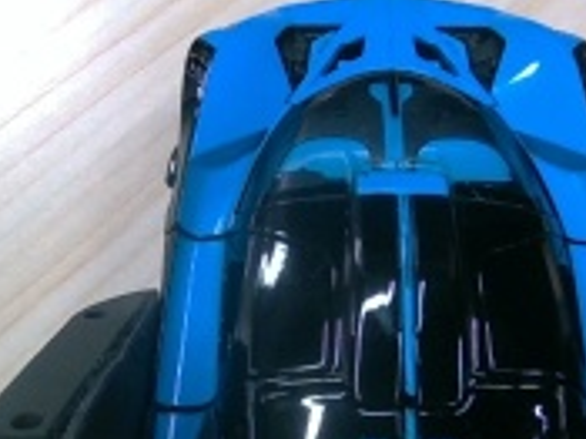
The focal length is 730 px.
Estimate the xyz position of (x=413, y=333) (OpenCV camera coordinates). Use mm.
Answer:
(13, 12, 75)

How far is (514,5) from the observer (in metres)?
0.179

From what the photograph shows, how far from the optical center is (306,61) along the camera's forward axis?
9.7cm

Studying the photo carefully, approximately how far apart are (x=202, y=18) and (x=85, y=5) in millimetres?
29

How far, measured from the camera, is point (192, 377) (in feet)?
0.259

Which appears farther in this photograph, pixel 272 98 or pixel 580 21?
pixel 580 21

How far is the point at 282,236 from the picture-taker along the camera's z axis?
83mm

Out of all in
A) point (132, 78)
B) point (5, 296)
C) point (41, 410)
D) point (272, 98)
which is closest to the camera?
point (41, 410)

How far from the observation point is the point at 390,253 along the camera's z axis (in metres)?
0.079

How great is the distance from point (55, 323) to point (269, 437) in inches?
2.99

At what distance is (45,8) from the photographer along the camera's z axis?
0.183 meters

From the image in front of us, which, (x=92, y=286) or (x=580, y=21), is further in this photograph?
(x=580, y=21)

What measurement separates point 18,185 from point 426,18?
94 millimetres

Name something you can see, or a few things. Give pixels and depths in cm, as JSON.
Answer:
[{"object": "car", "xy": [400, 377], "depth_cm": 7.3}]

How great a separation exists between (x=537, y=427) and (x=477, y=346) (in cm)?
1.0

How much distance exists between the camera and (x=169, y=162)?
15.5 centimetres

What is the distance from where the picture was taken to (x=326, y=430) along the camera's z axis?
7.2cm

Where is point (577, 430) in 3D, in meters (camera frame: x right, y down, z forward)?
(0.030, 0.022, 0.073)
